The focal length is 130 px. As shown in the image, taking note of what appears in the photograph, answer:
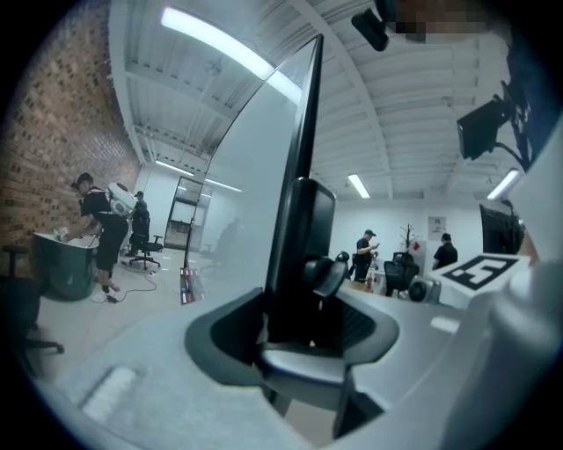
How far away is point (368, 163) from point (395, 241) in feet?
6.05

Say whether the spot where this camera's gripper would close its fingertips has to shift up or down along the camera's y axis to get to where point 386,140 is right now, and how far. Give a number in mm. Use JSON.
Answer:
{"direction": "up", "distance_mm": 1276}

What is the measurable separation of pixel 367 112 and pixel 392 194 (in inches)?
99.00

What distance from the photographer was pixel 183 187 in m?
3.35

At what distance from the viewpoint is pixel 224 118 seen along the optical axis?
4.746 ft

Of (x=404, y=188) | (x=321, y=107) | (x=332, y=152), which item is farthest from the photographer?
(x=404, y=188)

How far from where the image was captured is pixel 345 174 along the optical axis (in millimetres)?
2639

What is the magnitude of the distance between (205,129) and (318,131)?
194.1cm

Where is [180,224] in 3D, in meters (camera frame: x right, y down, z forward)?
(-3.164, 0.019, 3.470)

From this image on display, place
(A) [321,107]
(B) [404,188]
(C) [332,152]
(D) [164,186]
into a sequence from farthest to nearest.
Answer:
(D) [164,186] > (B) [404,188] > (C) [332,152] > (A) [321,107]

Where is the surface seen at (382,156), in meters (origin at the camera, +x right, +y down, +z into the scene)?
(1.493, -1.038, 1.617)

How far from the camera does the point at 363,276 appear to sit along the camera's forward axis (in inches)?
83.02

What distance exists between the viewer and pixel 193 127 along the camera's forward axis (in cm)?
179.3

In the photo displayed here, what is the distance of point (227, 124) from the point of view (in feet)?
5.72

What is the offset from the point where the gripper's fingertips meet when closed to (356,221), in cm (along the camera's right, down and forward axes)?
(191.5, -13.1, 314.5)

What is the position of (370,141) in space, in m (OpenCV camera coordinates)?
(1.292, -1.227, 1.583)

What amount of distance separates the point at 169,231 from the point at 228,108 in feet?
12.33

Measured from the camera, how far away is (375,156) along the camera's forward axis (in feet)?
6.05

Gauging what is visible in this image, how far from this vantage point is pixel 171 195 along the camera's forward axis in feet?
10.36

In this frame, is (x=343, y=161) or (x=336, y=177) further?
(x=336, y=177)

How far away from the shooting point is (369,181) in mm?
2624

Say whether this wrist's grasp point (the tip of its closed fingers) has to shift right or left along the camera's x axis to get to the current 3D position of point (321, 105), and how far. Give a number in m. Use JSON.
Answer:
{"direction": "right", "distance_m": 0.449}

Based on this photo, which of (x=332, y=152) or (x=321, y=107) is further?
(x=332, y=152)

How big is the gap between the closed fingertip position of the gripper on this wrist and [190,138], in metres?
3.25

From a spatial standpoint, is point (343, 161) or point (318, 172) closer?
point (343, 161)

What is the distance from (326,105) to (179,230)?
4.64 m

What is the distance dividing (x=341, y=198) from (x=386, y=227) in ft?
4.91
